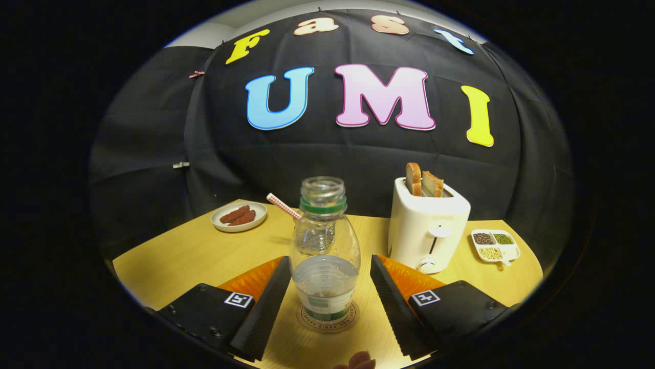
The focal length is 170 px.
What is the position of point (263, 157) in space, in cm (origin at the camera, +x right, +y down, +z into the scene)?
(-28.7, -16.0, 64.5)

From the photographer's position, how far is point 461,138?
43.4 cm

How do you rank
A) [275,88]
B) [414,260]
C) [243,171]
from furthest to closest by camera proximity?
1. [243,171]
2. [275,88]
3. [414,260]

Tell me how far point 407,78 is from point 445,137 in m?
0.274

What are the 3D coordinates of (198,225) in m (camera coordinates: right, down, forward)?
(-0.474, 0.138, 0.440)

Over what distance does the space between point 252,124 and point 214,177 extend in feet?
1.356

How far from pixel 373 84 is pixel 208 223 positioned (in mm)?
792

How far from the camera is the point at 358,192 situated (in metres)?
0.583

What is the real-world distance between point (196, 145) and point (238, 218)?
67.2cm

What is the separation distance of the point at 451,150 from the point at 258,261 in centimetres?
67.6

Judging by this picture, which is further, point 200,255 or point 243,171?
point 243,171

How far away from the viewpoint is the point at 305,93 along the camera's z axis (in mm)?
516

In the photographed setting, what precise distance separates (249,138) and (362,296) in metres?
0.744

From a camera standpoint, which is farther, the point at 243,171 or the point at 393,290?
the point at 243,171

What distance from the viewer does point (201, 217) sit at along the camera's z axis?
499mm

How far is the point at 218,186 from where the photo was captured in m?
0.777

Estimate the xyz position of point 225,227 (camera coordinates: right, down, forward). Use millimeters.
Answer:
(-313, 121, 407)

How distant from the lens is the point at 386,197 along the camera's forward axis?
56.2cm

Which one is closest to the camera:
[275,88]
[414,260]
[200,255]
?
[414,260]

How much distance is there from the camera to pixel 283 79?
51.7 centimetres

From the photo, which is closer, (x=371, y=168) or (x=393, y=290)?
(x=393, y=290)

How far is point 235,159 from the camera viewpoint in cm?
69.4

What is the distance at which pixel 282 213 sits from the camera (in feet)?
1.794
